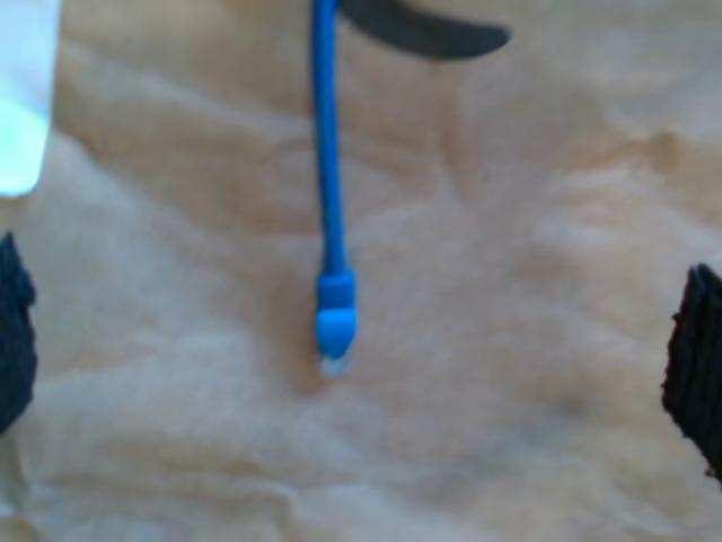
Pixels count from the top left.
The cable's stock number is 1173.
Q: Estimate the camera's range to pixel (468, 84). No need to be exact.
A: 22 cm
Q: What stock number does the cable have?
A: 1173
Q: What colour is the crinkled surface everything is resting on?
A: Light brown
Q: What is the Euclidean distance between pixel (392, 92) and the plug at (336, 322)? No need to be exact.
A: 8 cm
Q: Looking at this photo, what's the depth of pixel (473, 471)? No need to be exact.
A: 26 cm
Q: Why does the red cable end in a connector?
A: The cable that ends in a connector is actually blue, not red.
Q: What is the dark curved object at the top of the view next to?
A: It is next to the upper part of the cable.
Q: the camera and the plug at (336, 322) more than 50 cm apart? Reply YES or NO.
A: NO
